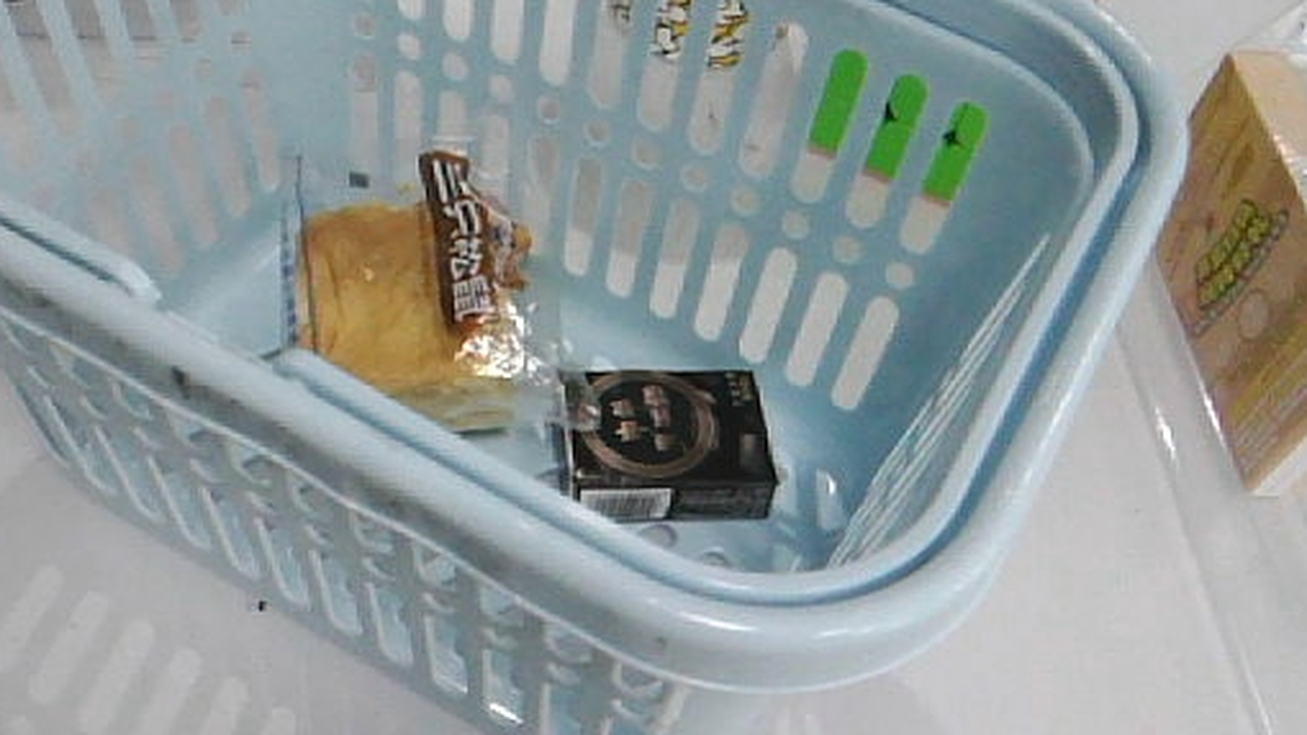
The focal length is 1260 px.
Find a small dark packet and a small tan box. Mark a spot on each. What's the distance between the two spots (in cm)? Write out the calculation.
Small dark packet: at (658, 443), depth ≈ 43.4 cm
Small tan box: at (1280, 276), depth ≈ 46.0 cm
Difference across the image ≈ 23.4 cm
Depth difference = 46.0 − 43.4 = 2.6 cm
Total distance = √(difference across the image² + depth difference²) = √(23.4² + 2.6²) = 23.5 cm
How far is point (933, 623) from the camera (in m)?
0.238
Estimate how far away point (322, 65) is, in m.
0.461
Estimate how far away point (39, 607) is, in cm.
42.1
